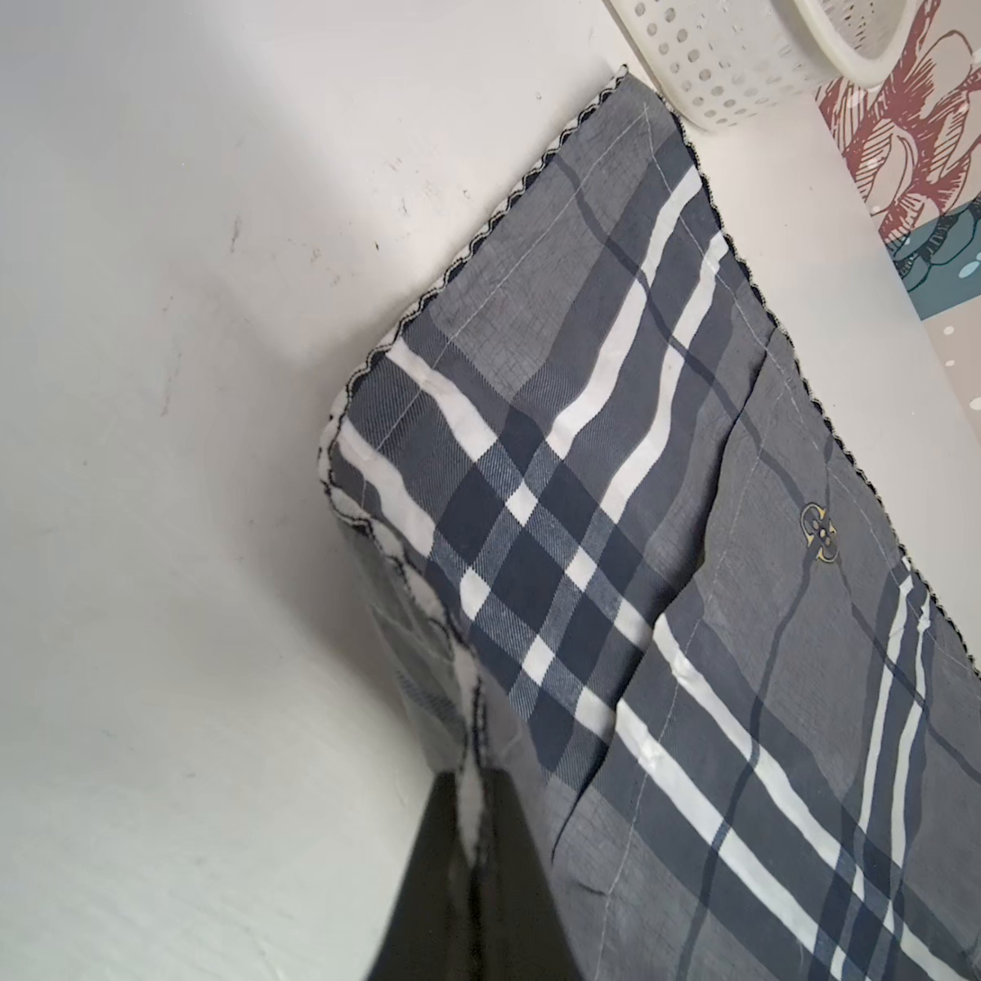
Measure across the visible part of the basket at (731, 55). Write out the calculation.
Actual size ≈ 12.6 cm
Opposite edges: (647, 64), (893, 64)
Size in the image = 893 - 647 = 246 px
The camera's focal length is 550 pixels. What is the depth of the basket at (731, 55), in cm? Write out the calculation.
Distance from the camera = focal length × actual size / size in the image = 550 × 12.6 / 246 = 28.2 cm
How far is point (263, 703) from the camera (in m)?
0.165
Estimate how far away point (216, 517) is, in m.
0.164
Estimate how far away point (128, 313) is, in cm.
15.8
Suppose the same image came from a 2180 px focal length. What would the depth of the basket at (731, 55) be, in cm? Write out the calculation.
Distance from the camera = focal length × actual size / size in the image = 2180 × 12.6 / 246 = 111.7 cm
